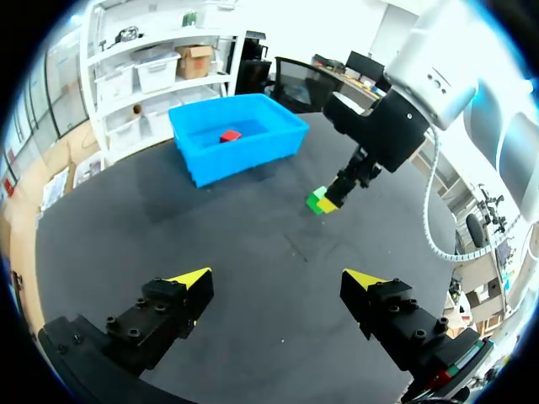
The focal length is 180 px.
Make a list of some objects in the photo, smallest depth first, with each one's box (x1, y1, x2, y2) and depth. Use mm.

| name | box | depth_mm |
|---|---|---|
| blue plastic bin | [168, 94, 309, 188] | 272 |
| red cube | [220, 130, 242, 143] | 302 |
| black office chair | [271, 57, 343, 113] | 924 |
| clear plastic storage box | [142, 93, 182, 139] | 981 |
| clear plastic storage box | [179, 86, 220, 104] | 1213 |

